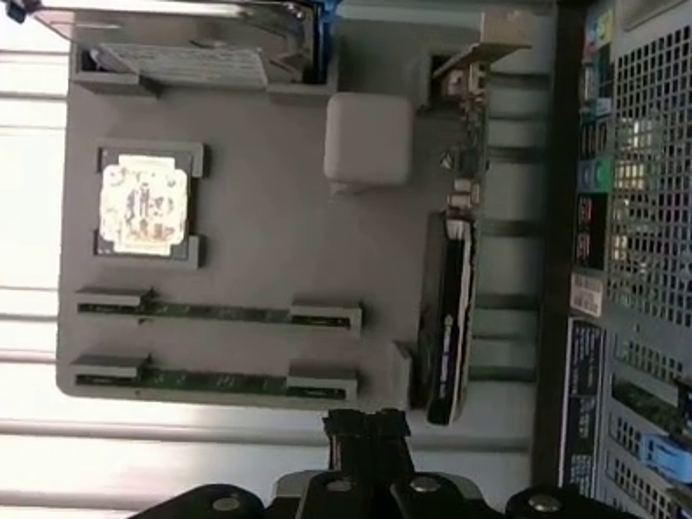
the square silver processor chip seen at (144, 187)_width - 4.4 cm
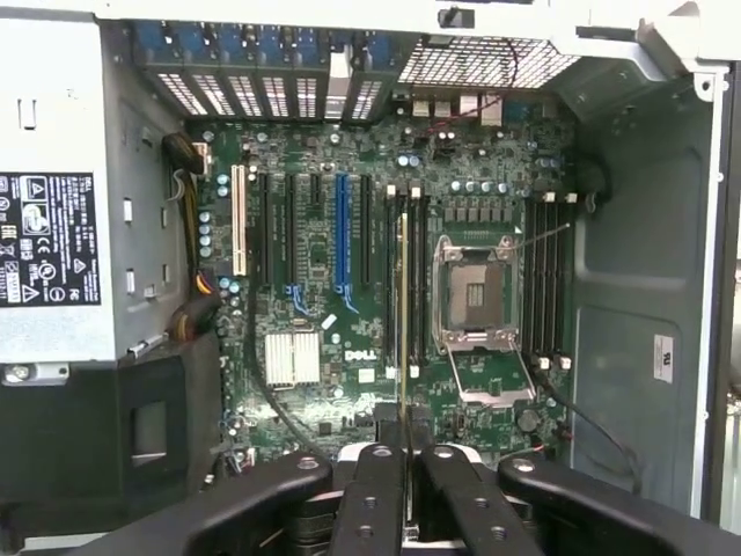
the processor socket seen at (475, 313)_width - 7.6 cm
